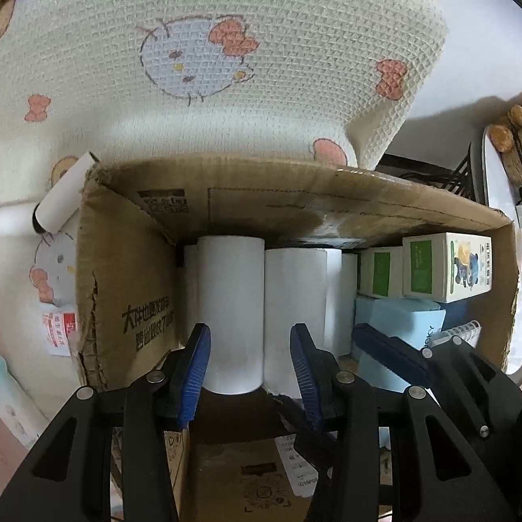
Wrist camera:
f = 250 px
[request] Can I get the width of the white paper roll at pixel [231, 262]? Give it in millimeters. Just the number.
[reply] 40
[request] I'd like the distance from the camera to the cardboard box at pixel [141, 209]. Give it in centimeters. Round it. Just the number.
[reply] 11
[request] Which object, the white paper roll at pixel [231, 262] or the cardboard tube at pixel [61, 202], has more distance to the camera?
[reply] cardboard tube
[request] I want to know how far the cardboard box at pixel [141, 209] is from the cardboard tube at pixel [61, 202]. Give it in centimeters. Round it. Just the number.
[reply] 19
